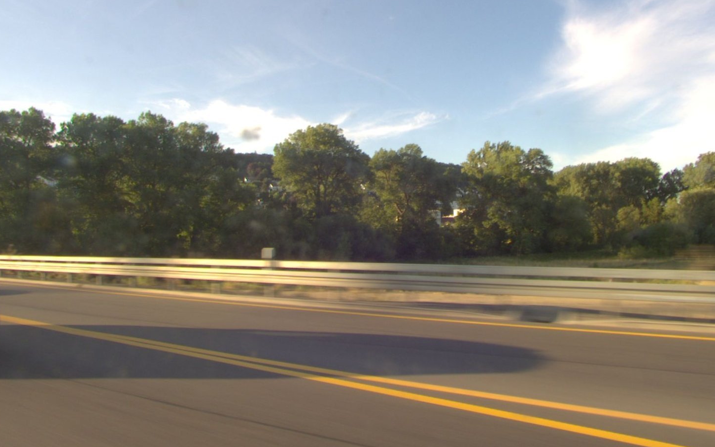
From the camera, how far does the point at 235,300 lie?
11870 mm

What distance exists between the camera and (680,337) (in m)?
7.47

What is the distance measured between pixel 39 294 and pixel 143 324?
22.4 ft

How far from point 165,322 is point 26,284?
37.7 feet

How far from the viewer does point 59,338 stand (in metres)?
7.42

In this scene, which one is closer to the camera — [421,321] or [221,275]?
[421,321]

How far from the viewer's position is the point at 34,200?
7786 cm

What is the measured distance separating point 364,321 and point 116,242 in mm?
80418

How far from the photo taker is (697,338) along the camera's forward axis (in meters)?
7.29

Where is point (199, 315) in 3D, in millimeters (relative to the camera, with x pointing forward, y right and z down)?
(9666, -3127, 1765)

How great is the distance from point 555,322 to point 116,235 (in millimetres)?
81264

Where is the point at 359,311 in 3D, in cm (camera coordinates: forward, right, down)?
(999, 6, 176)

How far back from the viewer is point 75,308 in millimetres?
10895

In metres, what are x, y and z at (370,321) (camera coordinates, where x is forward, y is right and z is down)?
(8.90, 0.25, 1.74)

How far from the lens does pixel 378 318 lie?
9243mm

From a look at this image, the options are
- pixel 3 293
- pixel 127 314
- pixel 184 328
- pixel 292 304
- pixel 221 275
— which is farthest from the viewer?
pixel 221 275

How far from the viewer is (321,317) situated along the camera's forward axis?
9344 mm

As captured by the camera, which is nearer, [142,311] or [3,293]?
[3,293]

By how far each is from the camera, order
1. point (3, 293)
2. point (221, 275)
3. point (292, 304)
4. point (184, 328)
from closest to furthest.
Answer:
point (3, 293) < point (184, 328) < point (292, 304) < point (221, 275)

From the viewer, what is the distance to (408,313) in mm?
9718

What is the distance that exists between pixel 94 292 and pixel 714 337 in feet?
48.7

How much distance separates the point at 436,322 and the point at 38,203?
285 ft

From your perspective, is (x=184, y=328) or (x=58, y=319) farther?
(x=58, y=319)
